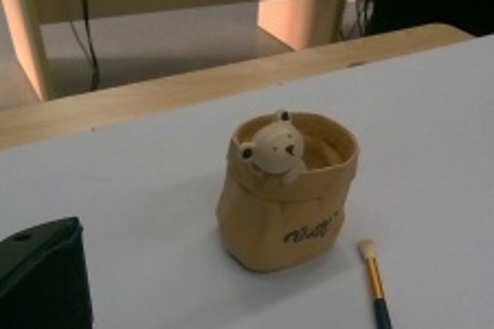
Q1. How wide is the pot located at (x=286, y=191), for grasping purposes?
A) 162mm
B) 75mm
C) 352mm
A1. B) 75mm

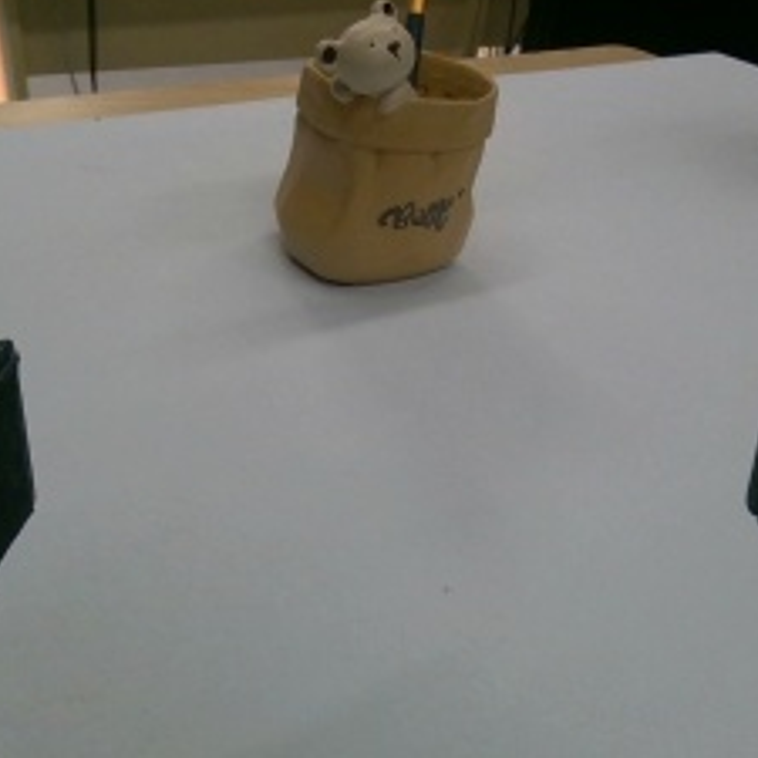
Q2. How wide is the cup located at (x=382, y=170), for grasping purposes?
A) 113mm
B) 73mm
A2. B) 73mm

